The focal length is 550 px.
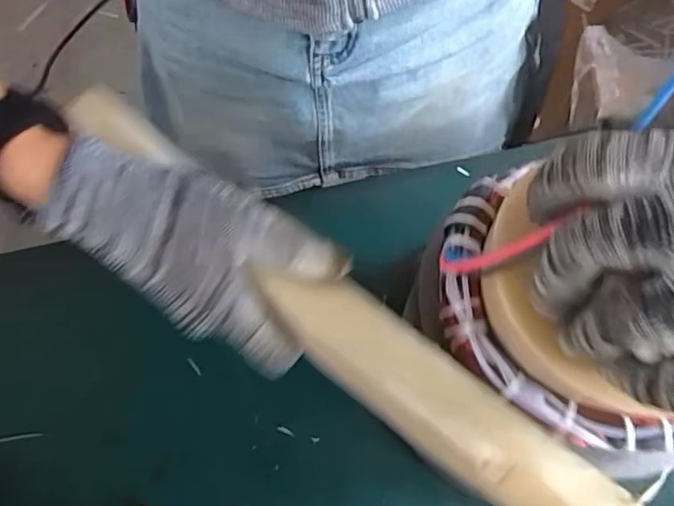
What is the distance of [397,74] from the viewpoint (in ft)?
1.489

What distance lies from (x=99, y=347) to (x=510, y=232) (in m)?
0.471

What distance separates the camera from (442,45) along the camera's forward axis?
1.486ft

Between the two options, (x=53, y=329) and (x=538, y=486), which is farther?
(x=53, y=329)

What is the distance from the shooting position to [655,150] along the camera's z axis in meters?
0.181

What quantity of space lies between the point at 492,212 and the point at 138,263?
173 millimetres

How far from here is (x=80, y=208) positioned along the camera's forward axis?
24.0 cm

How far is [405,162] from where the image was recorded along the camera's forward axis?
60.3 cm

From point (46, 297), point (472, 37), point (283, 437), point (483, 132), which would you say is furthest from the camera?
point (483, 132)

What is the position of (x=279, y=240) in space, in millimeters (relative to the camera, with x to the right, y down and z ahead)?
(-27, -6, 252)

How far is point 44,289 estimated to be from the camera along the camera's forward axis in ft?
1.733

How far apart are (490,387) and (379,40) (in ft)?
0.904

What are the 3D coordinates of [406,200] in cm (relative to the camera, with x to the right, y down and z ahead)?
(6.1, -4.8, 49.6)

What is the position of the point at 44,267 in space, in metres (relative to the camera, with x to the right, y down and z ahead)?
(-0.290, 0.014, 0.532)

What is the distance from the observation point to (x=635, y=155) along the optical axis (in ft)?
0.596

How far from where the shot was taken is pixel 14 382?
0.487m

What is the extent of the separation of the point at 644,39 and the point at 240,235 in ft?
5.031

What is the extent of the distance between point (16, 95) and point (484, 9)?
0.355m

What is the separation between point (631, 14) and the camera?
1411 mm

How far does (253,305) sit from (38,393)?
35.1 centimetres

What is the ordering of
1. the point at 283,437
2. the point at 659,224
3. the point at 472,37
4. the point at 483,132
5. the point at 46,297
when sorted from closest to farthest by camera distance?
1. the point at 659,224
2. the point at 283,437
3. the point at 472,37
4. the point at 46,297
5. the point at 483,132

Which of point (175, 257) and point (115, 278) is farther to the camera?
point (115, 278)
